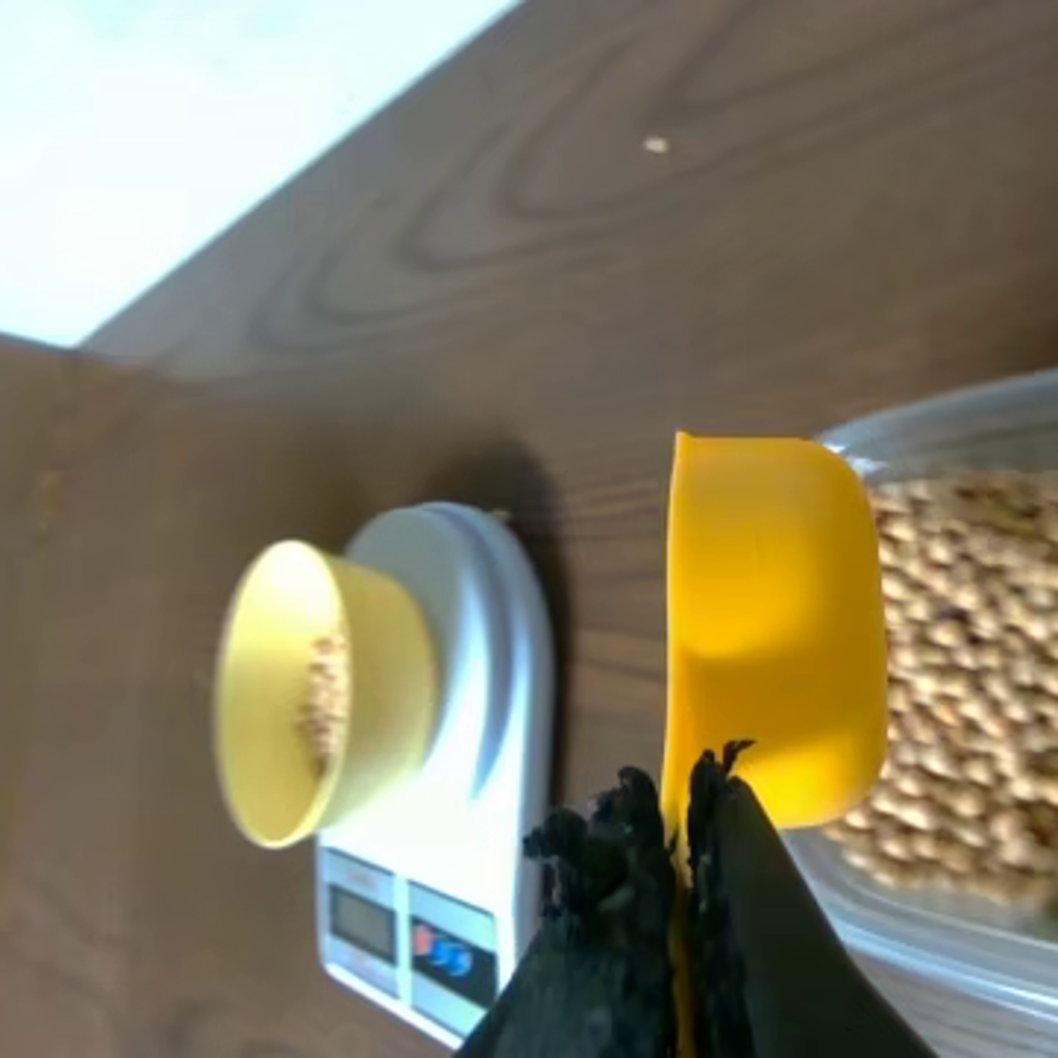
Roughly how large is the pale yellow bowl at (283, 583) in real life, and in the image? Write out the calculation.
True span ≈ 9.9 cm
Opposite edges: (326, 553), (326, 824)
Span in pixels = 824 − 553 = 271 px
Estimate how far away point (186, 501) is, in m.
0.721
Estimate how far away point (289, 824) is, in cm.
38.2
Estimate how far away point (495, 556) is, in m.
0.387
